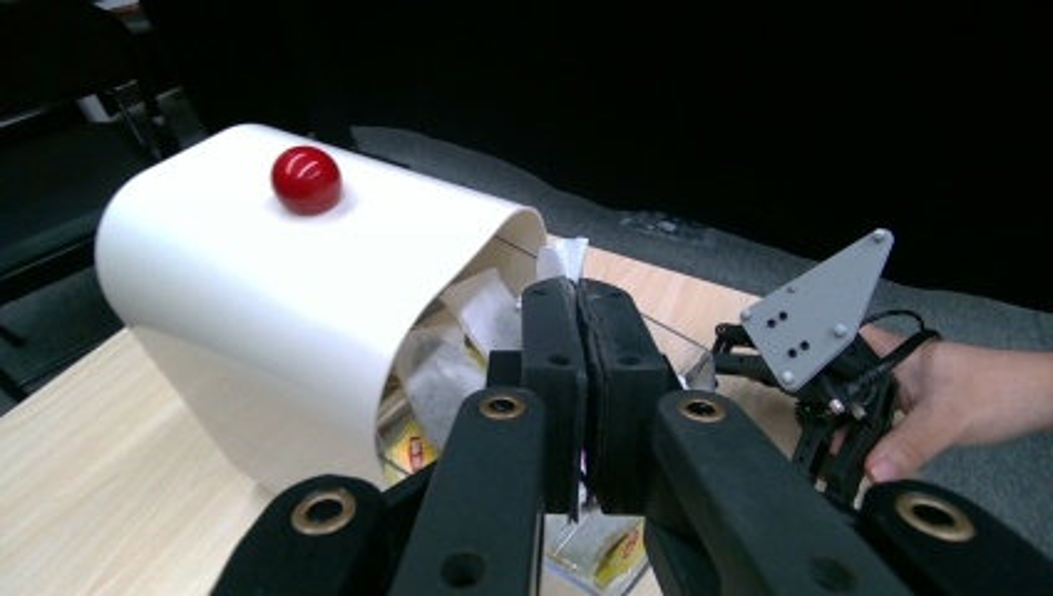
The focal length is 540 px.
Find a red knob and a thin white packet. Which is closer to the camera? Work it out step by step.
Red knob: pixel (306, 180), depth ≈ 20.1 cm
Thin white packet: pixel (562, 259), depth ≈ 14.2 cm
Comparison: 14.2 < 20.1
Closer: thin white packet
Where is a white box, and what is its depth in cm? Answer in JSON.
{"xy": [271, 324], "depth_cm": 19.2}
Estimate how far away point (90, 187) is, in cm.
99.7
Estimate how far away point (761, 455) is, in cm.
6.4
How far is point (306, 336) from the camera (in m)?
0.186
